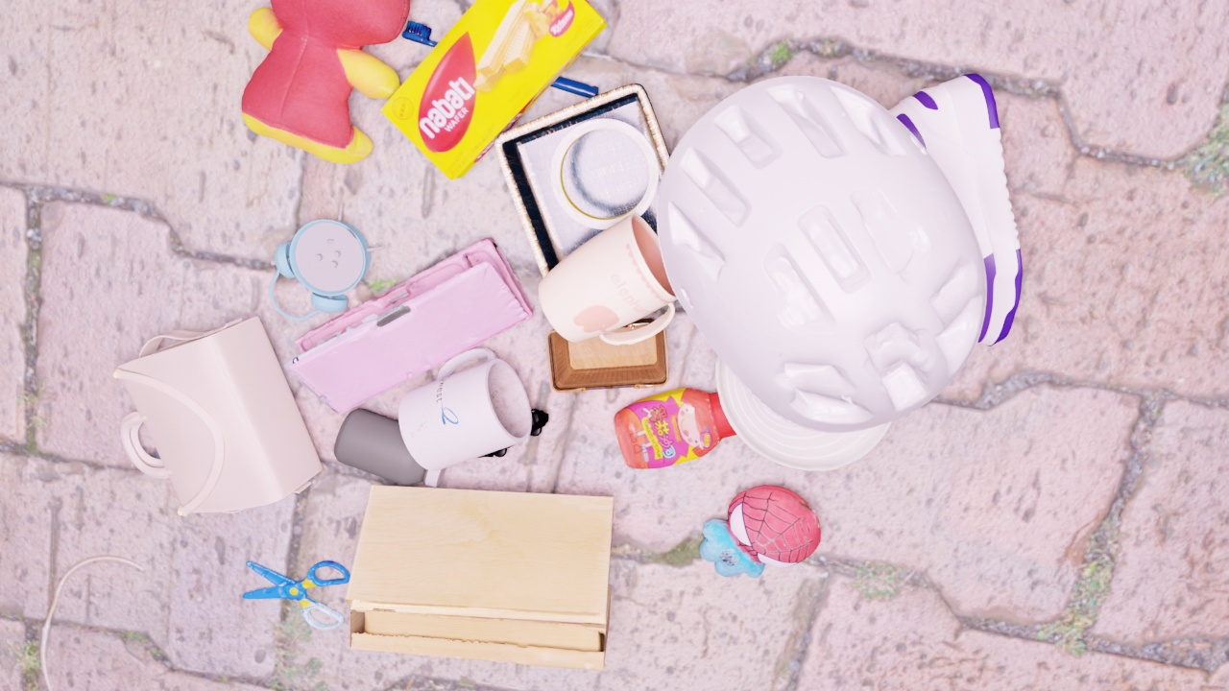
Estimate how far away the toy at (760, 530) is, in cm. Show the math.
Edge pixels: (702, 530), (820, 530)
Physical size ≈ 12.0 cm
Size in pixels = 820 - 702 = 118 px
Focal length ≈ 880 px
Distance from the camera = focal length · physical size / size in pixels = 880 · 12.0 / 118 = 89.5 cm
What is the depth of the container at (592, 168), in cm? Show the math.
Edge pixels: (516, 207), (667, 148)
Physical size ≈ 15.1 cm
Size in pixels = √((667 - 516)² + (207 - 148)²) = 162 px
Distance from the camera = focal length · physical size / size in pixels = 880 · 15.1 / 162 = 82.0 cm
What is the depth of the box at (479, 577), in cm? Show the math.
Edge pixels: (351, 570), (609, 584)
Physical size ≈ 25.9 cm
Size in pixels = √((609 - 351)² + (584 - 570)²) = 258 px
Distance from the camera = focal length · physical size / size in pixels = 880 · 25.9 / 258 = 88.3 cm
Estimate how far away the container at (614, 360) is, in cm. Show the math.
Edge pixels: (549, 361), (666, 360)
Physical size ≈ 11.4 cm
Size in pixels = √((666 - 549)² + (361 - 360)²) = 117 px
Distance from the camera = focal length · physical size / size in pixels = 880 · 11.4 / 117 = 85.7 cm
